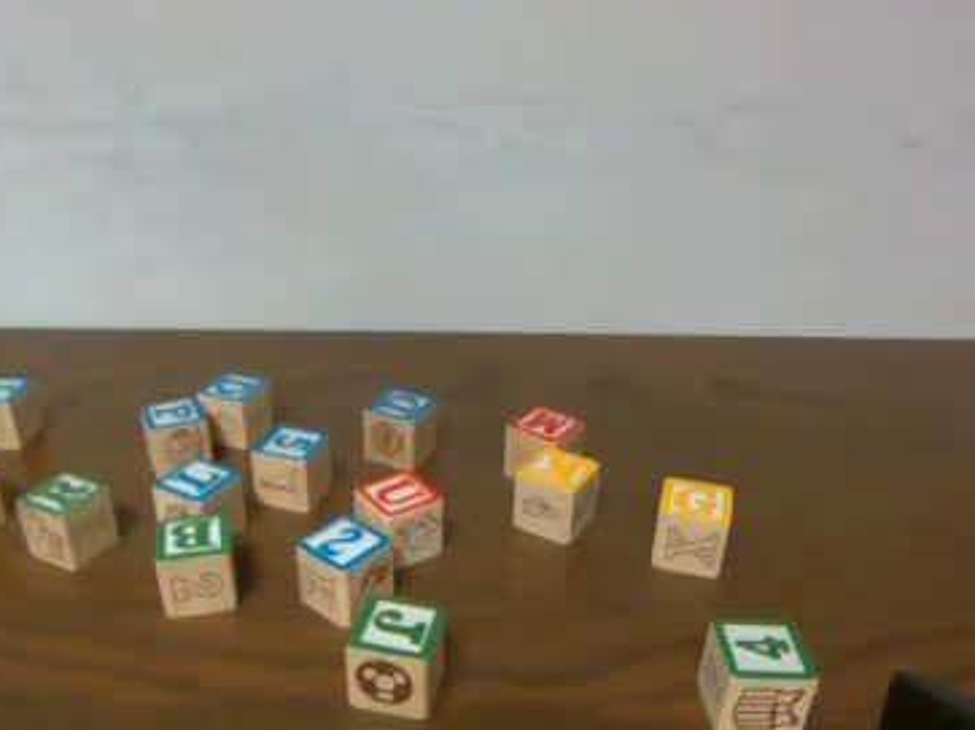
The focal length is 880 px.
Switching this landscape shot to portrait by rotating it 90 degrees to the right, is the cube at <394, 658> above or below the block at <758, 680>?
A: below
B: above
B
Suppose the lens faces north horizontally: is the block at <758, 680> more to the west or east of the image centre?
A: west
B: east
B
